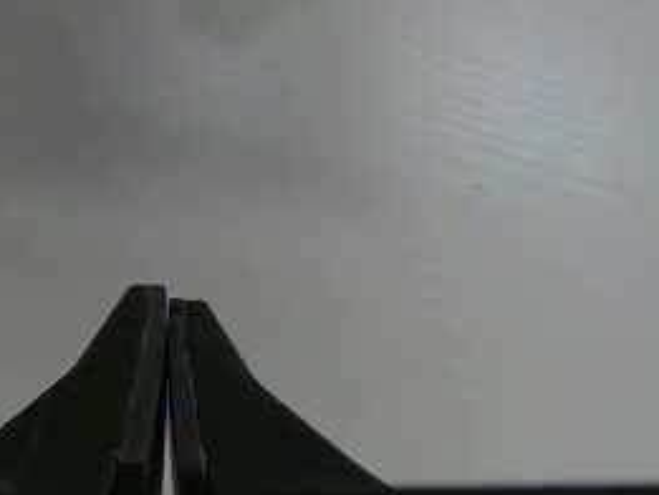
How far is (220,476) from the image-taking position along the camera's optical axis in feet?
0.26

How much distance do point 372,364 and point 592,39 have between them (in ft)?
0.29

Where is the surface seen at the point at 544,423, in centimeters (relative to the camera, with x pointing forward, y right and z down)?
(24.1, 4.8, 4.0)

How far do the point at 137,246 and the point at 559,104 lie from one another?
87mm

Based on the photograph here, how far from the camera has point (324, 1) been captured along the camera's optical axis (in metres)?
0.17

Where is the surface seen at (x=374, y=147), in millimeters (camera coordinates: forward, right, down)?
(192, 8, -19)

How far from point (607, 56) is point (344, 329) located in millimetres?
80

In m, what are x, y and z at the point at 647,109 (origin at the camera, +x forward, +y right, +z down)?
(0.188, 0.057, -0.025)

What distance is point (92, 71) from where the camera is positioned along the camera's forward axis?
0.588ft

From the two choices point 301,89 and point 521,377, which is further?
point 521,377

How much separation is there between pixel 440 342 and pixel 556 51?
7.3cm

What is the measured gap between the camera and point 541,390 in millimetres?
234

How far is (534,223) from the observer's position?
204 millimetres

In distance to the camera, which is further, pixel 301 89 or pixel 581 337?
pixel 581 337

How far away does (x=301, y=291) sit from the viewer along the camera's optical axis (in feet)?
0.70

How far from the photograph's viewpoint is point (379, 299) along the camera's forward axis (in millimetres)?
216

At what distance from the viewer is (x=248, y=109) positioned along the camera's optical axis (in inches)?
7.30

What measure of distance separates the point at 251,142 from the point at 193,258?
0.03 metres

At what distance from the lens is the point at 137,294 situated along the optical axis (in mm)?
137

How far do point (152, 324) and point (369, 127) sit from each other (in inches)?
3.13
